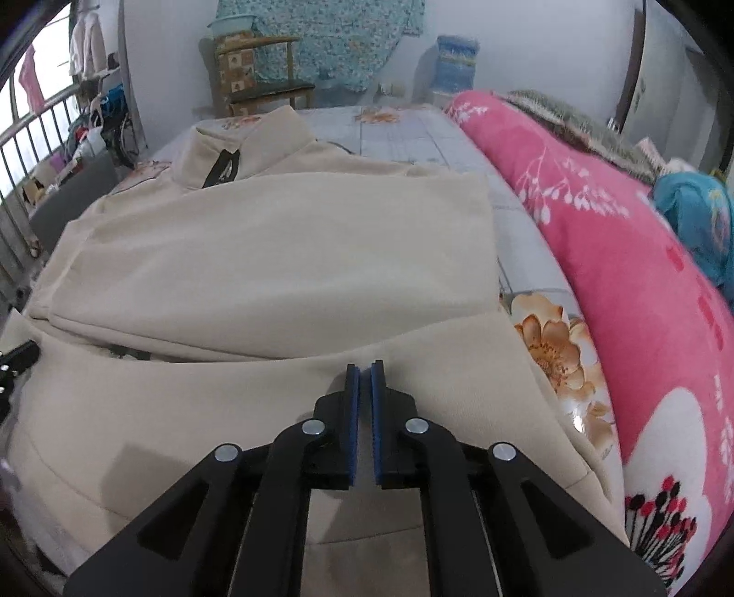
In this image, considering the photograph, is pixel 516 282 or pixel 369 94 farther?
pixel 369 94

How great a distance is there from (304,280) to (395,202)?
97 mm

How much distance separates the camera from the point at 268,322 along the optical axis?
132 millimetres

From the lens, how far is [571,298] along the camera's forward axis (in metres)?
0.160

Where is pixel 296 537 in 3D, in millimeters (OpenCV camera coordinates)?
(-14, 47, 41)

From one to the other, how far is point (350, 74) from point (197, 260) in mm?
1866

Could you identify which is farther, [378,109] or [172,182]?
[378,109]

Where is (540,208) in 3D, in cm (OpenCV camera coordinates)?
(18.4, -9.9, 24.2)

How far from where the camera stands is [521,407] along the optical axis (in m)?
0.099

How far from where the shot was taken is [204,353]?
0.423 ft

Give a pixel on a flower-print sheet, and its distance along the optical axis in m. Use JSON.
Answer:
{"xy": [550, 348], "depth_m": 0.135}

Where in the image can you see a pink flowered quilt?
(619, 256)

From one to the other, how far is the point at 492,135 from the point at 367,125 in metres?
0.206

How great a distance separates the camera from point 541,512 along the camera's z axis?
44 millimetres

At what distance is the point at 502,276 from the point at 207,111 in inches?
81.97

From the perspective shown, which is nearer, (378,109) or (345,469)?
(345,469)

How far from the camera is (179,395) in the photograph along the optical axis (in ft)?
0.373

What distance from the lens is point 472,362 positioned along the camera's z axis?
0.380ft

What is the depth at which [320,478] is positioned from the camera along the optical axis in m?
0.062
